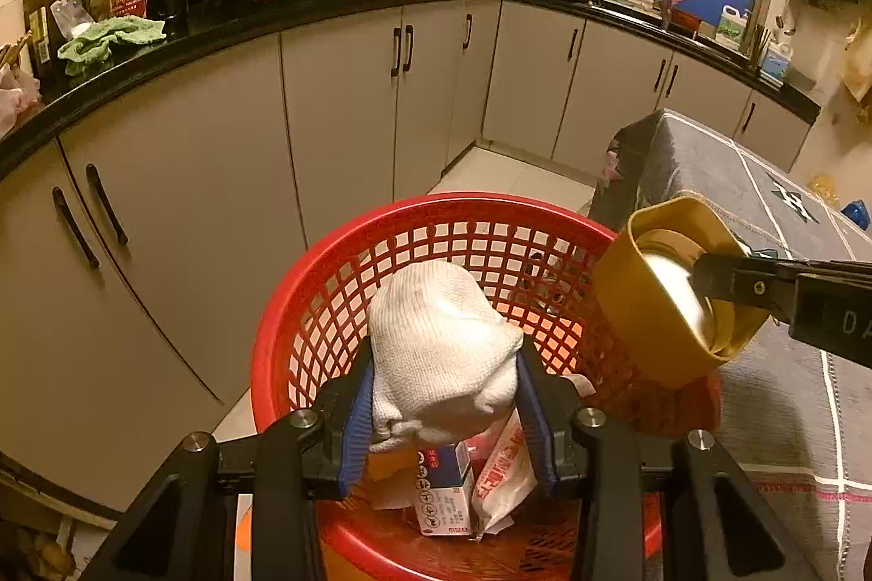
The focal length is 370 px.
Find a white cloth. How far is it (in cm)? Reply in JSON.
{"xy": [445, 375], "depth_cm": 9.0}
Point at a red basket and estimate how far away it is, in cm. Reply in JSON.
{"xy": [533, 254], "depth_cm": 23.9}
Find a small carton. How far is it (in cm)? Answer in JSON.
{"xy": [445, 477], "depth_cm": 19.4}
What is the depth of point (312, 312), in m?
0.171
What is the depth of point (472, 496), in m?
0.187
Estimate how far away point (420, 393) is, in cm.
8.9
